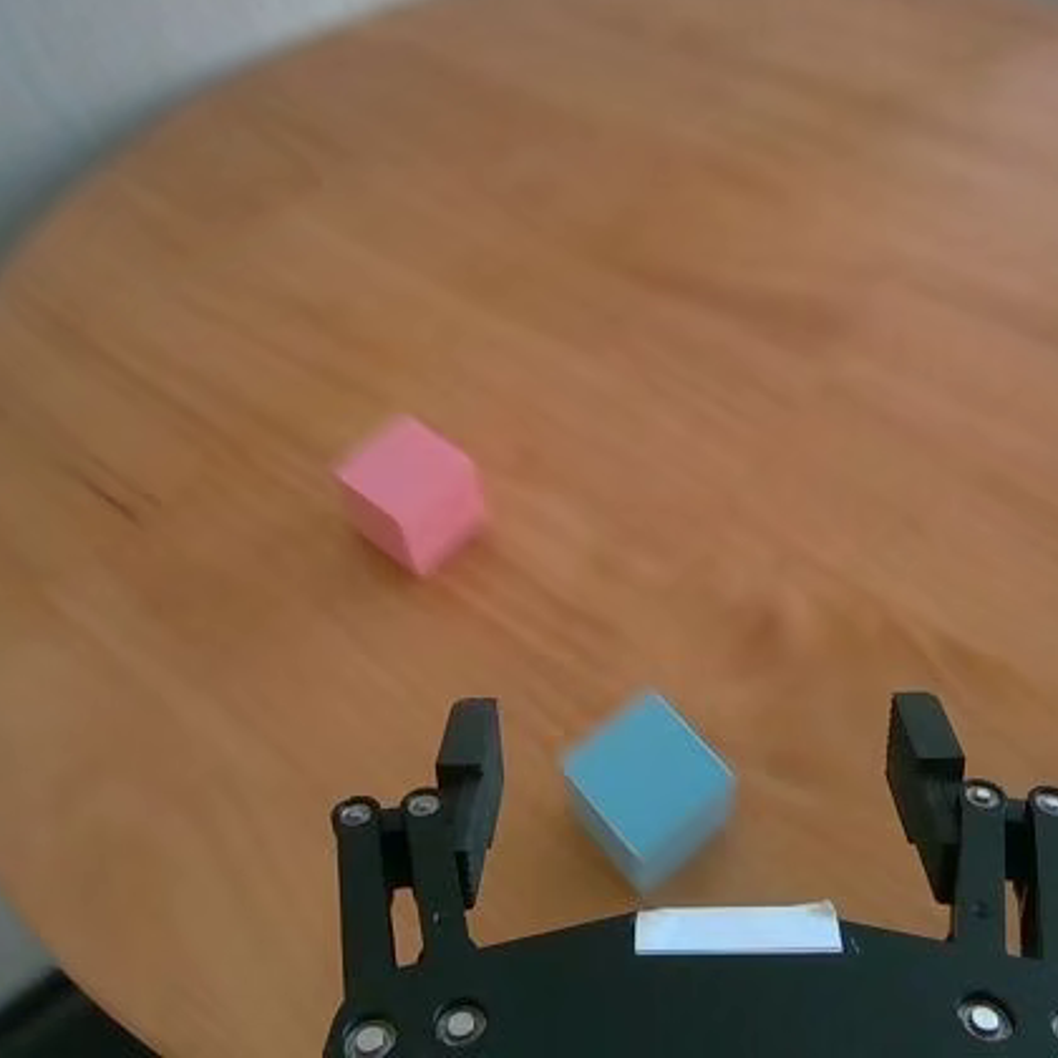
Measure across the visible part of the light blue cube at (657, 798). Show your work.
Physical size ≈ 3.8 cm
Endpoints: (600, 729), (698, 847)
Apparent size = √((698 - 600)² + (847 - 729)²) = 153 px
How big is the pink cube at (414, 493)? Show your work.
Physical size ≈ 4.3 cm
Endpoints: (365, 444), (463, 542)
Apparent size = √((463 - 365)² + (542 - 444)²) = 139 px
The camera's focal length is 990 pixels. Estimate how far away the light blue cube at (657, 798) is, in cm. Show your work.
Depth = focal length · physical size / apparent size = 990 · 3.8 / 153 = 24.6 cm
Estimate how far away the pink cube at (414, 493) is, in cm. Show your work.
Depth = focal length · physical size / apparent size = 990 · 4.3 / 139 = 30.6 cm
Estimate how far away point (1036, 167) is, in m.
0.437
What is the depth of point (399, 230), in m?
0.421
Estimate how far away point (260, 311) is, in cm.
39.0
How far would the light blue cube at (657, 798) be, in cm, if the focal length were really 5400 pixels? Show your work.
Depth = focal length · physical size / apparent size = 5400 · 3.8 / 153 = 134.1 cm
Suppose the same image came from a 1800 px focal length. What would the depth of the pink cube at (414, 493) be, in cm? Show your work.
Depth = focal length · physical size / apparent size = 1800 · 4.3 / 139 = 55.7 cm
